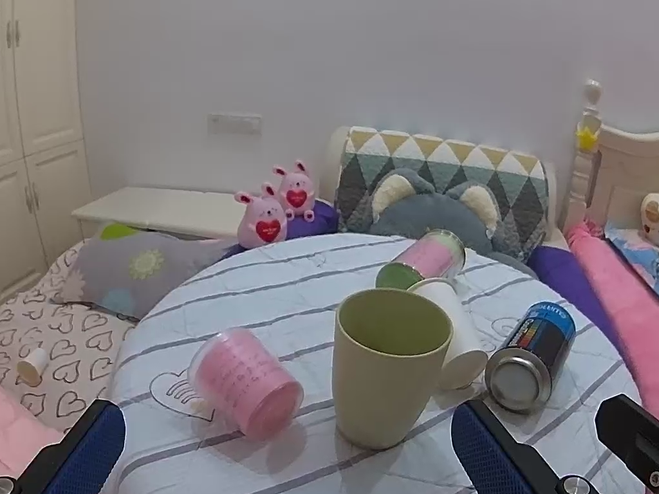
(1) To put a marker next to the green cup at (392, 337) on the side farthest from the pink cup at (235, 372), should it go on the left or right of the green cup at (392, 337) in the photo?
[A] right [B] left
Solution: [A]
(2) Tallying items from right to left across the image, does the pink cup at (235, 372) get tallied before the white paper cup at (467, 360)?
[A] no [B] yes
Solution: [A]
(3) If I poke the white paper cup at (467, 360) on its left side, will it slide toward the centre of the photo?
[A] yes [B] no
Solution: [B]
